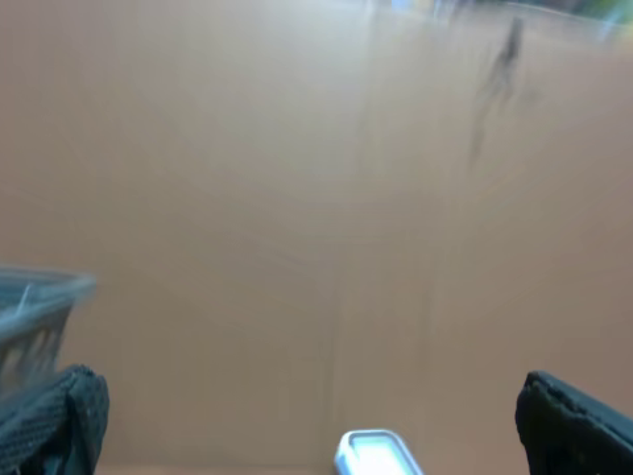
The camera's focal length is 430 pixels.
Operator: Quick one: the point at 227,115 nearer the lens than the point at 82,289?
Robot: no
Operator: What depth would a depth sensor at the camera report for the point at 281,185?
Robot: 638 mm
Operator: Depth estimate for the point at 501,31, please.
Robot: 665 mm
Operator: Distance of the point at 536,343 from the lens?
Robot: 714 mm
Operator: How far away does the point at 133,363 sit from the point where this was shot?
Robot: 611 mm
Operator: i need the depth for the point at 56,392
Robot: 80 mm
Operator: Compute the norm of the vector from the point at 56,392 to the point at 501,31.
Robot: 760 mm
